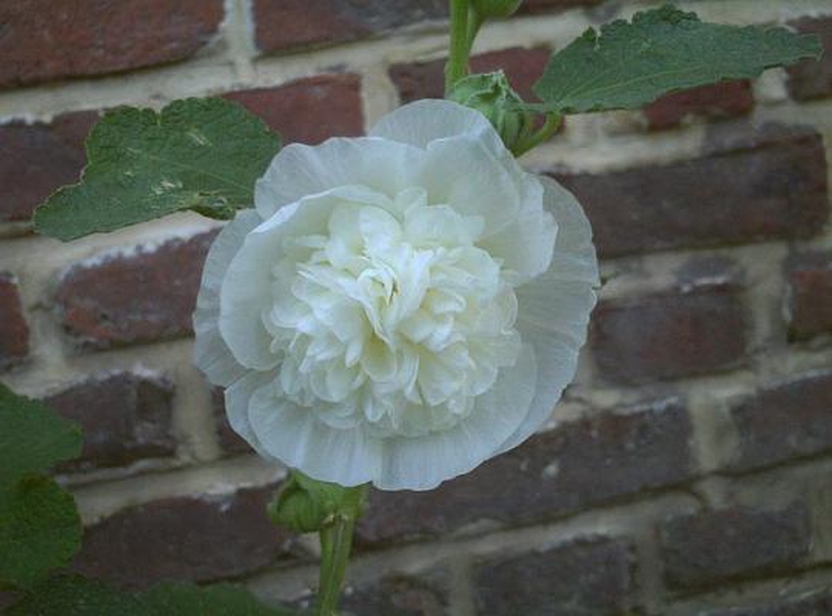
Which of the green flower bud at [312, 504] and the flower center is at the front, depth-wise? The flower center
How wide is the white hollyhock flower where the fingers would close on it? 109 millimetres
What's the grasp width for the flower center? 63 millimetres
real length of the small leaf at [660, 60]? 82 millimetres
